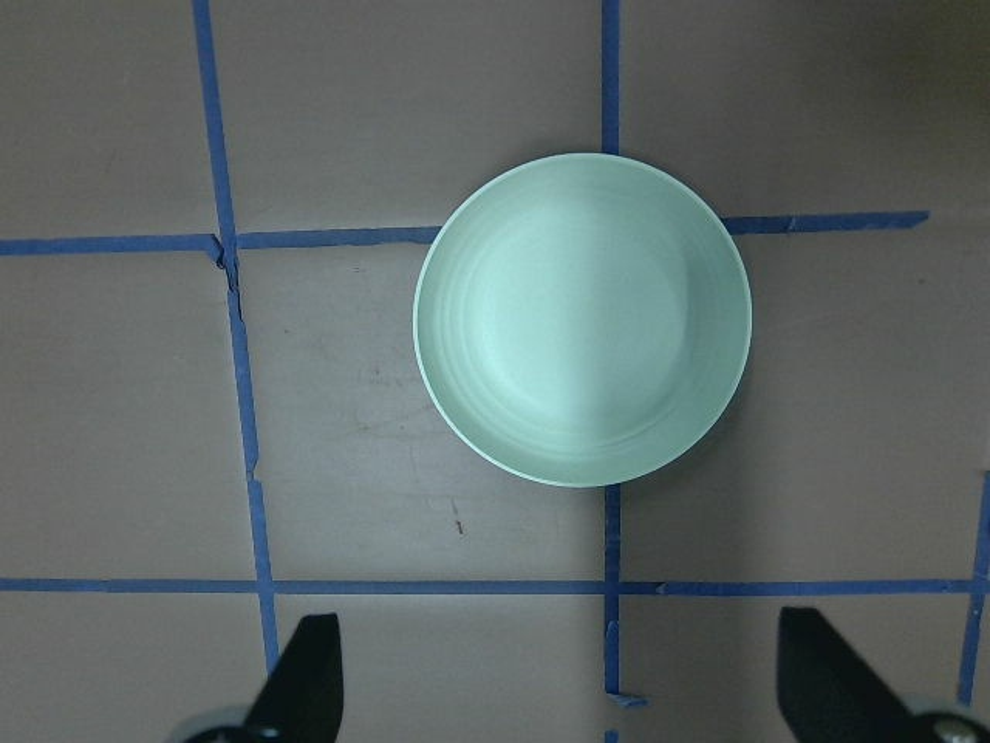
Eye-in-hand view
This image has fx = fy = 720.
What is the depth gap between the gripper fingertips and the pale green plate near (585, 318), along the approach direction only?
296 mm

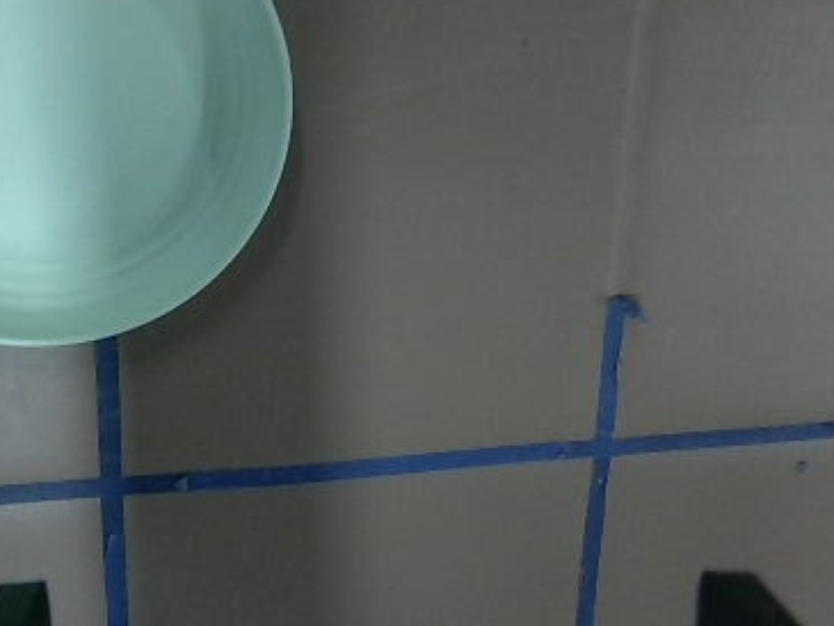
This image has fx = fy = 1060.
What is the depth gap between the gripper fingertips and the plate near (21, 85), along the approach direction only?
277 mm

